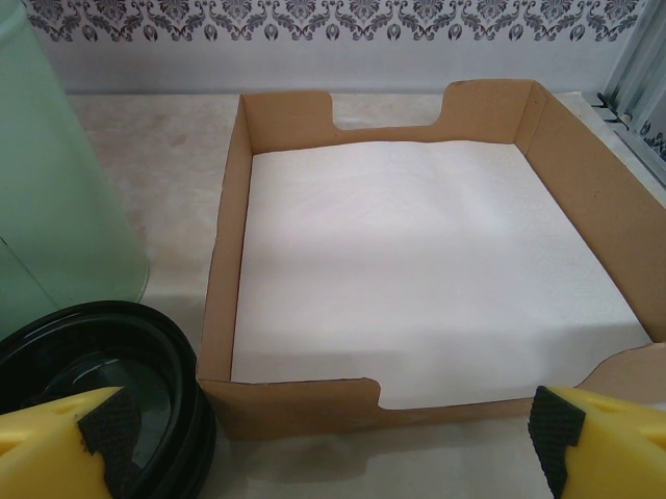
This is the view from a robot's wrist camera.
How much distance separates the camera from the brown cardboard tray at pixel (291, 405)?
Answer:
147 millimeters
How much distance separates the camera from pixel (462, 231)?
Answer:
259 millimeters
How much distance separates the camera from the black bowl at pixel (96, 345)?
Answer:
163 millimeters
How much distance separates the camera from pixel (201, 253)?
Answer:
251 millimeters
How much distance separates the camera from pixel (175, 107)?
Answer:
379 millimeters
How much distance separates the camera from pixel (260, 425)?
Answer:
162 millimeters
